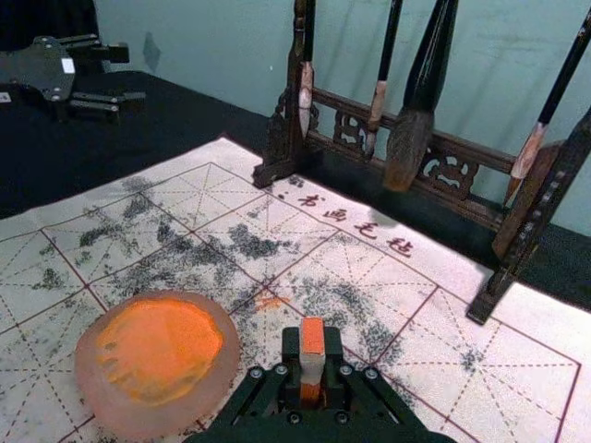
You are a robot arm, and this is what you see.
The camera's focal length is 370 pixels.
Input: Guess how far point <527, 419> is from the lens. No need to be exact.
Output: 0.21 m
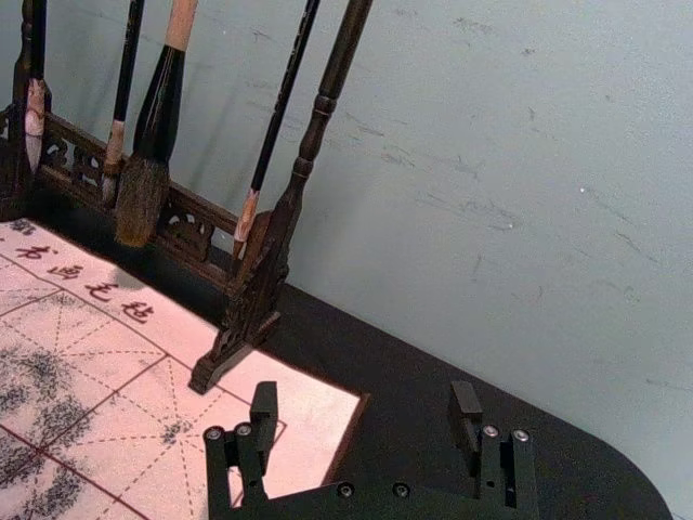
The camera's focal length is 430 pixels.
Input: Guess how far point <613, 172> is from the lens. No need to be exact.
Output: 0.34 m
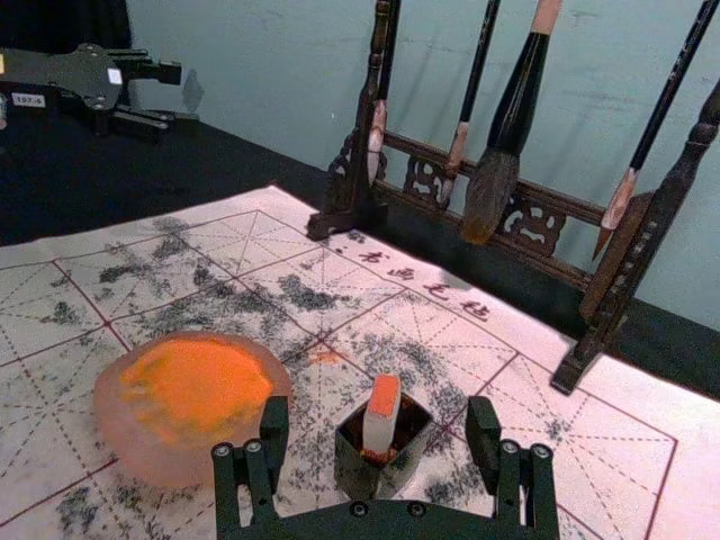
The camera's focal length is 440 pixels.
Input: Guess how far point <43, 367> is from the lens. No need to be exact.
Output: 0.25 m
